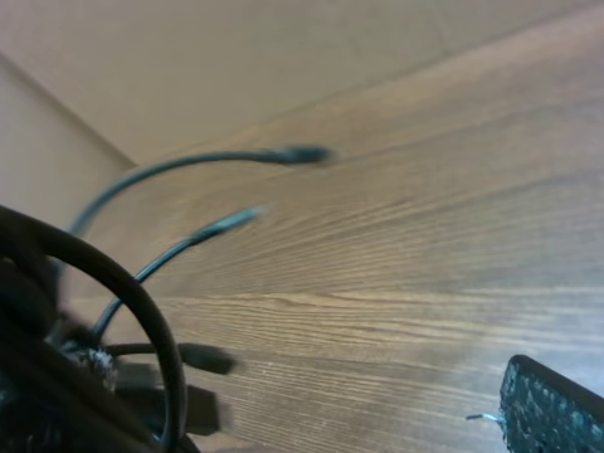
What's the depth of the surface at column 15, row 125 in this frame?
928 millimeters or so.
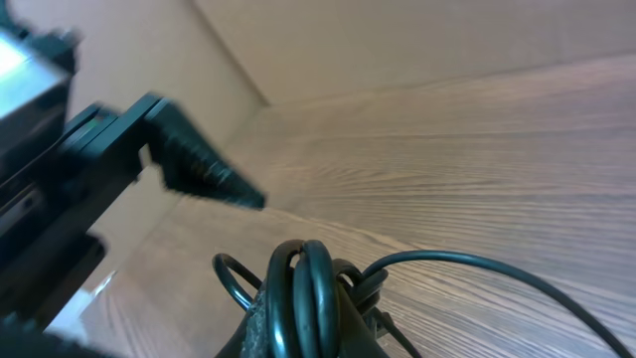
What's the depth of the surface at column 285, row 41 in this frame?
837 millimeters or so.
